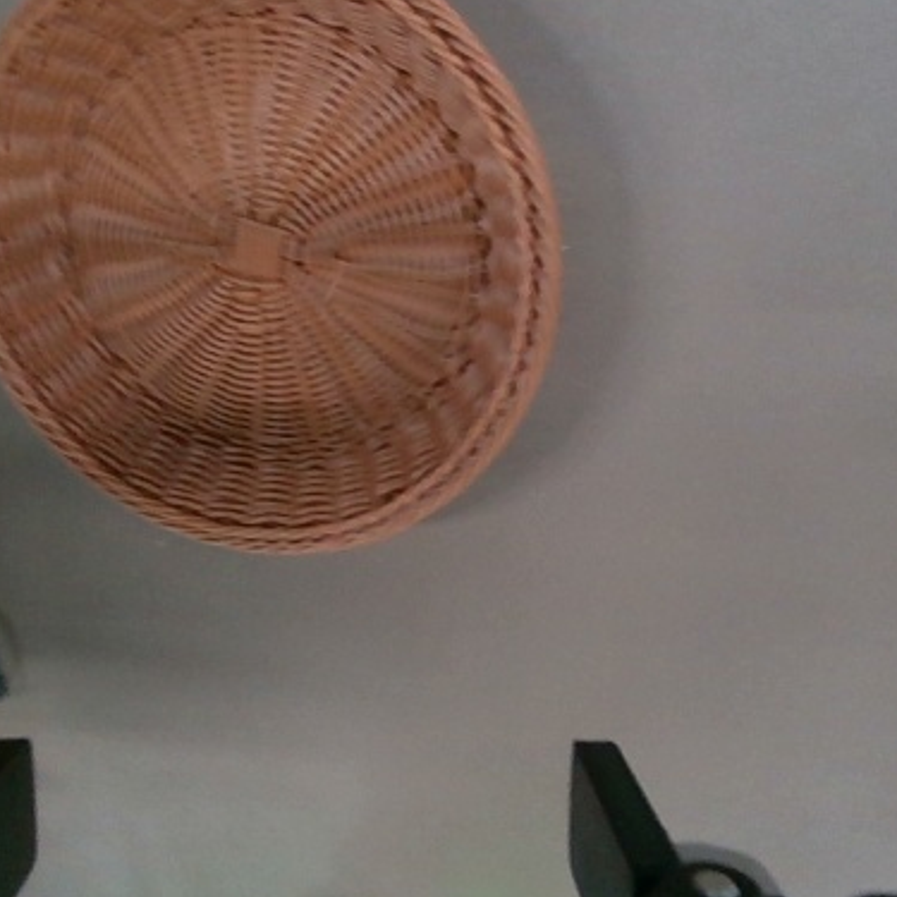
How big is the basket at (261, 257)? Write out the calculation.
Real span ≈ 28.3 cm
Edge pixels: (29, 3), (489, 463)
Span in the image = √((489 − 29)² + (463 − 3)²) = 651 px
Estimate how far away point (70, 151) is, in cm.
45.9
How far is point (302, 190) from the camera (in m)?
0.436
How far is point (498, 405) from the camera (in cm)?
41.4
